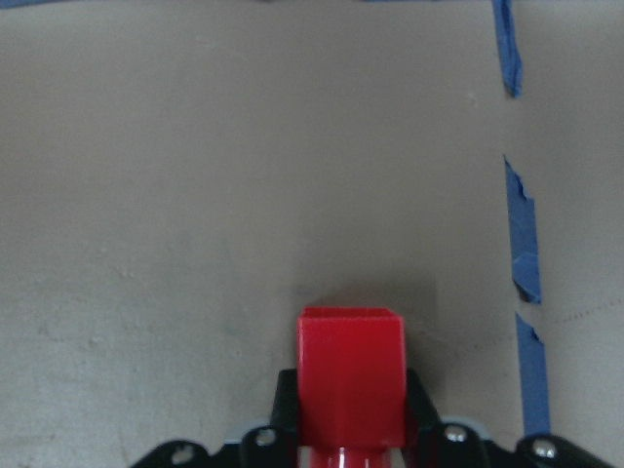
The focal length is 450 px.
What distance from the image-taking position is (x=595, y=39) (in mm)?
176

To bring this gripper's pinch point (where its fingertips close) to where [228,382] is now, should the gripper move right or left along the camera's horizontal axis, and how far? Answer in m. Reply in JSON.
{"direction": "left", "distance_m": 0.043}

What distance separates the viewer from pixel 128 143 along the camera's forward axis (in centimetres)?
16.7

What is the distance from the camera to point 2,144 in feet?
0.541

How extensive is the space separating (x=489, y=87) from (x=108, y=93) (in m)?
0.143

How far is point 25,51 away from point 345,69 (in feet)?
0.390

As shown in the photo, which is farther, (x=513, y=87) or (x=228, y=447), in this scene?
(x=513, y=87)

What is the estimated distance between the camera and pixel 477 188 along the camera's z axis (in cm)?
17.1

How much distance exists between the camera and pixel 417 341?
16.7cm

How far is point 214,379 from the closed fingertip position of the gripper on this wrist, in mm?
48

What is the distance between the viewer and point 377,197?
0.555 feet

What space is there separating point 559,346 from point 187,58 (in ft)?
0.576

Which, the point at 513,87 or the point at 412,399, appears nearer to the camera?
the point at 412,399

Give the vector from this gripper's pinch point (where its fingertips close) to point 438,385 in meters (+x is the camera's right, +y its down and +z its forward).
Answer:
(0.034, -0.002, 0.006)

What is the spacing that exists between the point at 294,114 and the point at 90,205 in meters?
0.082

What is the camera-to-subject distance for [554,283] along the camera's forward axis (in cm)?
17.0

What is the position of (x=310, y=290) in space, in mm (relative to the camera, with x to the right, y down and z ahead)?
(-1, 21, 167)

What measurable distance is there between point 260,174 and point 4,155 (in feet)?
0.307

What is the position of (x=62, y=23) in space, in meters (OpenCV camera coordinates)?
(-0.093, -0.078, 0.168)

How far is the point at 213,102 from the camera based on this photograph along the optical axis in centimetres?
16.9

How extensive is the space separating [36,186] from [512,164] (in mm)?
177

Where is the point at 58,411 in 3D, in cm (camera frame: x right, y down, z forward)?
(-9.1, 6.4, 16.1)

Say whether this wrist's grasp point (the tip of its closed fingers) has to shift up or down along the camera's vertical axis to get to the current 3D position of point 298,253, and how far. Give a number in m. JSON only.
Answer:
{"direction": "up", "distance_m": 0.051}

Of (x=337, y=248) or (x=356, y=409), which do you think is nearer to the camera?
(x=356, y=409)

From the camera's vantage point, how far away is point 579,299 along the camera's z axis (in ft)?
0.558
